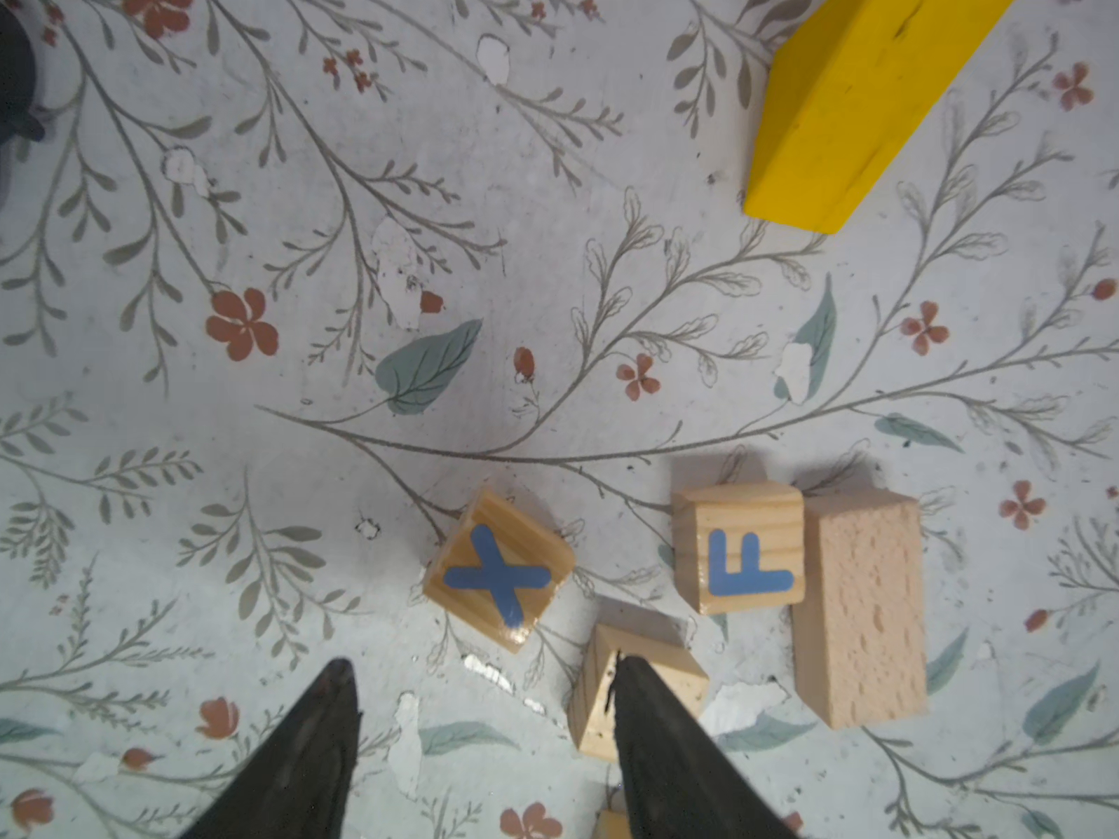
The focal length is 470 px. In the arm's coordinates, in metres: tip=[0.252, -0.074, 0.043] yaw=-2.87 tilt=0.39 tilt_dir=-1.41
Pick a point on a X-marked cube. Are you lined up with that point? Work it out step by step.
X-marked cube: pixel (500, 568)
Going straight down, the gripper lands at: (482, 615)
Offset right in the image: about 0.005 m
Offset up in the image: about 0.012 m
Image right, in the arm's axes = (cos(yaw), sin(yaw)) = (cos(-2.87), sin(-2.87)) = (-0.963, -0.268)
Image up, in the arm's axes = (-sin(yaw), cos(yaw)) = (0.268, -0.963)
Move = offset right * image right + offset up * image up = 0.005 * (-0.963, -0.268) + 0.012 * (0.268, -0.963) = (-0.002, -0.013) m
Target = tip + move = (0.252, -0.074) + (-0.002, -0.013) = (0.250, -0.087) m
Length of the move = sqrt((-0.002)^2 + (-0.013)^2) = 0.013 m
Lined up (within 0.02 m)? 0.013 < 0.02, so yes
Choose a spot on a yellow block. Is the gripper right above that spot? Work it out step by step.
Yellow block: pixel (869, 62)
Going straight down, the gripper lands at: (482, 615)
Offset right in the image: about 0.087 m
Offset up in the image: about 0.123 m
Image right, in the arm's axes = (cos(yaw), sin(yaw)) = (cos(-2.87), sin(-2.87)) = (-0.963, -0.268)
Image up, in the arm's axes = (-sin(yaw), cos(yaw)) = (0.268, -0.963)
Move = offset right * image right + offset up * image up = 0.087 * (-0.963, -0.268) + 0.123 * (0.268, -0.963) = (-0.051, -0.142) m
Target = tip + move = (0.252, -0.074) + (-0.051, -0.142) = (0.201, -0.216) m
Length of the move = sqrt((-0.051)^2 + (-0.142)^2) = 0.151 m
Lined up (within 0.02 m)? 0.151 >= 0.02, so no
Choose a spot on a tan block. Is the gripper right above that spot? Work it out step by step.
Tan block: pixel (860, 658)
Going straight down, the gripper lands at: (482, 615)
Offset right in the image: about 0.107 m
Offset up in the image: about -0.016 m
Image right, in the arm's axes = (cos(yaw), sin(yaw)) = (cos(-2.87), sin(-2.87)) = (-0.963, -0.268)
Image up, in the arm's axes = (-sin(yaw), cos(yaw)) = (0.268, -0.963)
Move = offset right * image right + offset up * image up = 0.107 * (-0.963, -0.268) + (-0.016) * (0.268, -0.963) = (-0.107, -0.013) m
Target = tip + move = (0.252, -0.074) + (-0.107, -0.013) = (0.145, -0.087) m
Length of the move = sqrt((-0.107)^2 + (-0.013)^2) = 0.108 m
Lined up (within 0.02 m)? 0.108 >= 0.02, so no
